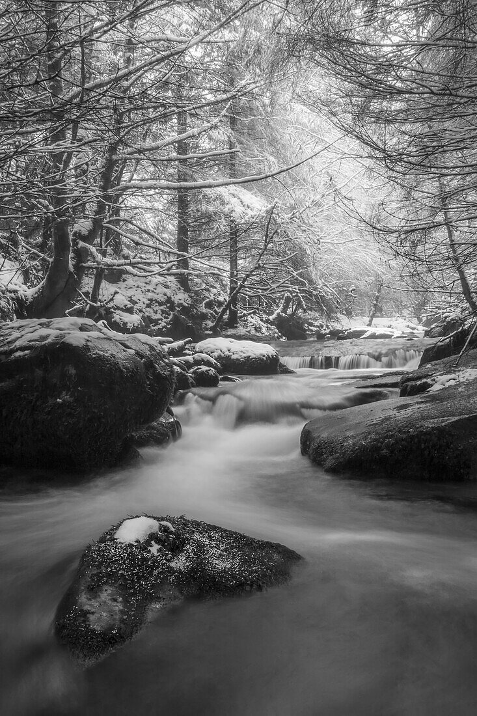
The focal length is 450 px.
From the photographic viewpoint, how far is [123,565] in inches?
87.4

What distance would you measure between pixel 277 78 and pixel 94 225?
3.65 meters

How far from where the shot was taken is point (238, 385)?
927 centimetres

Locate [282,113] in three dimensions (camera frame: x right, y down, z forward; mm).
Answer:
(1199, -6619, 12172)

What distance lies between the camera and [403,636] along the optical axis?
6.98 feet

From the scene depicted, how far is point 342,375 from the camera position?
1145 centimetres

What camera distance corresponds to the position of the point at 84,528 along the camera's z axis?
11.3 feet

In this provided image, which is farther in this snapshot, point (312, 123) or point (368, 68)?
point (312, 123)

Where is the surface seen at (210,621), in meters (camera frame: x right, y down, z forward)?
(-0.13, 1.27, 2.16)

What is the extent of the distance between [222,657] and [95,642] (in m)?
0.57

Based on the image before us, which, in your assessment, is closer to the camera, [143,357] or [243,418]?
[143,357]

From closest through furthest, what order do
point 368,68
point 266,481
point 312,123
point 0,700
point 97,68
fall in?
point 0,700, point 368,68, point 266,481, point 97,68, point 312,123

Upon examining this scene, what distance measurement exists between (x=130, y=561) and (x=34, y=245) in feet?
24.8

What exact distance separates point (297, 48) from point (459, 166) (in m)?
2.98

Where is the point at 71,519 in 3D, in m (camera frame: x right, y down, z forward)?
(-1.37, 1.32, 3.69)

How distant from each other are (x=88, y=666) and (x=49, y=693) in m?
0.19

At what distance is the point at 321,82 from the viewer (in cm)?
820

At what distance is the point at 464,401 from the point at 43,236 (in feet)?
23.4

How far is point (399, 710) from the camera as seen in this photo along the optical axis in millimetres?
1786

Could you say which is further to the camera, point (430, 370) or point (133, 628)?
point (430, 370)

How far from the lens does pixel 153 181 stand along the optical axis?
266 inches

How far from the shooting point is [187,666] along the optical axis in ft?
6.51

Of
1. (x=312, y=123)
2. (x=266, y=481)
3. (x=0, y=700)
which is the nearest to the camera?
(x=0, y=700)
